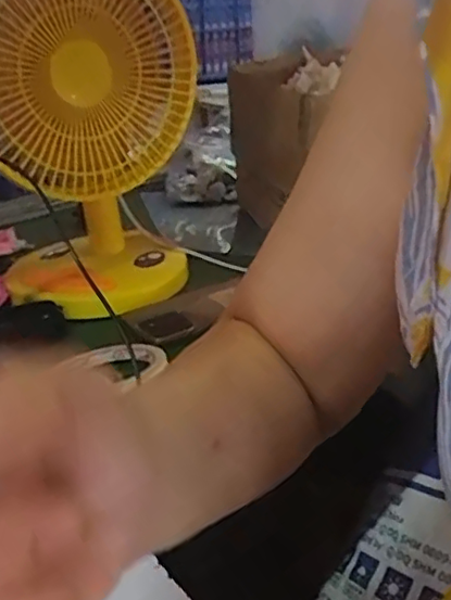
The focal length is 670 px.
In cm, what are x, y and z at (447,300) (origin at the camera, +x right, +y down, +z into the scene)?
(8.3, 0.0, 25.4)

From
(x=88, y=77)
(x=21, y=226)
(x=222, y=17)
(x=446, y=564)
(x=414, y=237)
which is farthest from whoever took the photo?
(x=222, y=17)

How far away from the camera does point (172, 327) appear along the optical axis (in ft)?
2.015

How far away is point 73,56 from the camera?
578mm

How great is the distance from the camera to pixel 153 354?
1.816 ft

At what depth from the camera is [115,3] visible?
0.587 meters

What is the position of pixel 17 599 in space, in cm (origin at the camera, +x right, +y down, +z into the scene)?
(-4.1, 6.0, 12.9)

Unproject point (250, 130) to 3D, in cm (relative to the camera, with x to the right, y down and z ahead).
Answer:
(3.2, -21.8, 87.9)

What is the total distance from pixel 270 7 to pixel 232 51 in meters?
0.643

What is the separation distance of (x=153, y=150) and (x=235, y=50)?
4.733 ft

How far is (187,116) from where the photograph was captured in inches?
26.83

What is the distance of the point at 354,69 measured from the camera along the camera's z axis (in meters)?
0.300

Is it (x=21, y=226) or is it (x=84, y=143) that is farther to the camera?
(x=21, y=226)

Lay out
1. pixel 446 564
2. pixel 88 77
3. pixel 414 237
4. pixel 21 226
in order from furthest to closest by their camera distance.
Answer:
pixel 21 226 > pixel 446 564 > pixel 88 77 > pixel 414 237

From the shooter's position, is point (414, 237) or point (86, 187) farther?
point (86, 187)

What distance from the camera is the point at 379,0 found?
0.288 meters

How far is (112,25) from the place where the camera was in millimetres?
591

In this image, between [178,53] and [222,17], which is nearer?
[178,53]

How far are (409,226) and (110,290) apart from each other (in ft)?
1.437

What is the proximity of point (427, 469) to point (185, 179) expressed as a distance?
543 mm

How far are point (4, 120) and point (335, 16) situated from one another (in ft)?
2.918

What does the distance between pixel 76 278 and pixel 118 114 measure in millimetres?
171

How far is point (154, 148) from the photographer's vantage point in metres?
0.675
